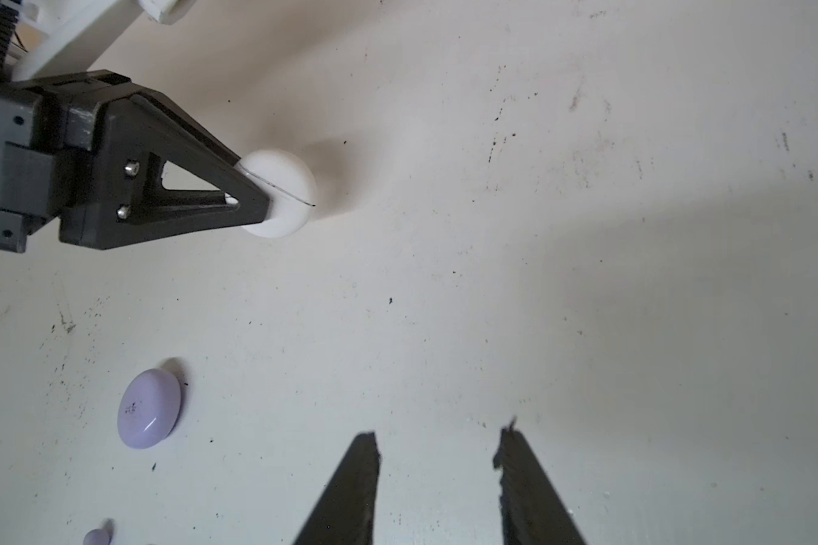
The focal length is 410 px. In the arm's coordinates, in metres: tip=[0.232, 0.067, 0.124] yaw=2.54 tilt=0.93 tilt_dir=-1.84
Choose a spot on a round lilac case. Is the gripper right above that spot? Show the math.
Round lilac case: at (149, 409)
Going straight down, the gripper lands at: (531, 430)
Gap right in the image ≈ -0.254 m
Gap up in the image ≈ 0.009 m
Image right, in the arm's axes = (cos(yaw), sin(yaw)) = (cos(2.54), sin(2.54)) = (-0.824, 0.566)
Image up, in the arm's axes = (-sin(yaw), cos(yaw)) = (-0.566, -0.824)
Move = gap right × image right + gap up × image up = -0.254 × (-0.824, 0.566) + 0.009 × (-0.566, -0.824) = (0.204, -0.151) m
Goal = tip + move = (0.232, 0.067) + (0.204, -0.151) = (0.436, -0.084) m
Distance to move = √(0.204² + (-0.151)²) = 0.254 m
Lined up (within 0.02 m)? 0.254 ≥ 0.02, so no
